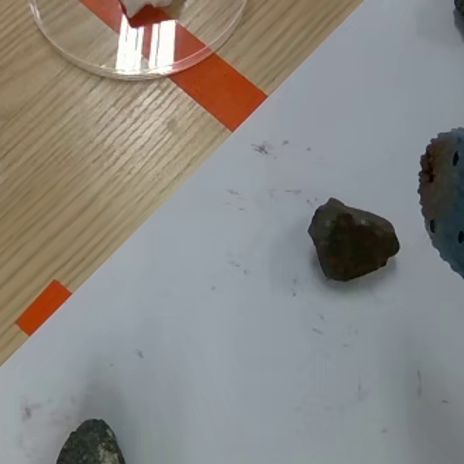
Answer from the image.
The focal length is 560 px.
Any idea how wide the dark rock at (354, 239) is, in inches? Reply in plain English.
The true width of the dark rock at (354, 239) is 0.9 inches.
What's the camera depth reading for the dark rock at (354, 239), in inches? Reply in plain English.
In this image, the depth of the dark rock at (354, 239) is roughly 6.6 inches.
